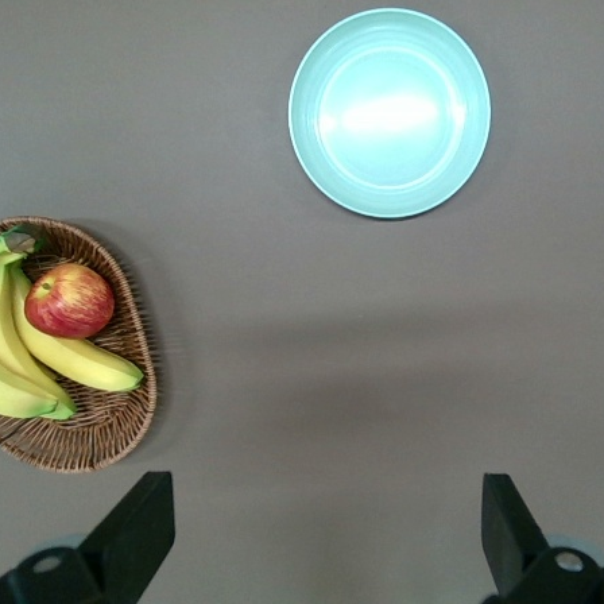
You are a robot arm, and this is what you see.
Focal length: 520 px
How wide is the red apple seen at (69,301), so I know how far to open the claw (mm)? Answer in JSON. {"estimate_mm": 73}
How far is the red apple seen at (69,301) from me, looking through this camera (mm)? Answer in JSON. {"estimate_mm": 495}
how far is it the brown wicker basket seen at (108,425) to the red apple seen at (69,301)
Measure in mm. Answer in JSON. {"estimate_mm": 163}
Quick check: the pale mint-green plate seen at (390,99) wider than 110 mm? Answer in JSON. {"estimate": true}
